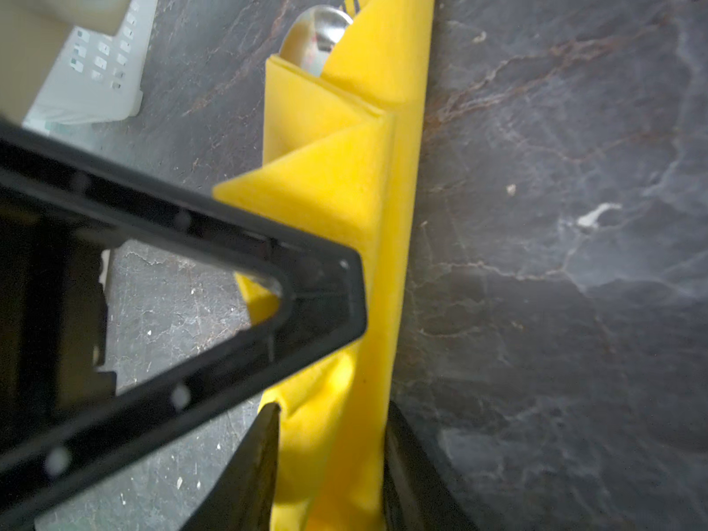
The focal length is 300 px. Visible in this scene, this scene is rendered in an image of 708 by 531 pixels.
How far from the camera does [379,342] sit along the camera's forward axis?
0.091m

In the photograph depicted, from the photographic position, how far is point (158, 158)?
21.5 cm

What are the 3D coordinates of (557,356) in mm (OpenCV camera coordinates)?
(51, 21, 80)

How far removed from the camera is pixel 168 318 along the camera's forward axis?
18.3 centimetres

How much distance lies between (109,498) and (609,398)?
0.291m

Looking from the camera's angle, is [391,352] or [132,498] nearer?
[391,352]

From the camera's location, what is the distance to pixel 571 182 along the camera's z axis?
0.082 m

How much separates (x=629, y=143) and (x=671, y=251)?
25 mm

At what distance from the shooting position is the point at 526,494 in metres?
0.081

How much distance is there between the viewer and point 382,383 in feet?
0.298

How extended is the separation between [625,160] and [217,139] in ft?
0.606

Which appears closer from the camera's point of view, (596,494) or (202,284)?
(596,494)

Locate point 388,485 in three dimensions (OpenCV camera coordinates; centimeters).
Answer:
(0.9, 5.8, 8.7)

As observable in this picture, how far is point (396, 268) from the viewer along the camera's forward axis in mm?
94

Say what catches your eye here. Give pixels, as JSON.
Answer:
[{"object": "spoon", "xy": [317, 32]}]

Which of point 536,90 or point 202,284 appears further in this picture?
point 202,284

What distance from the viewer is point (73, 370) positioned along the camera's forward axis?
0.056 meters

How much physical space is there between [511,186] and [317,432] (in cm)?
8.6
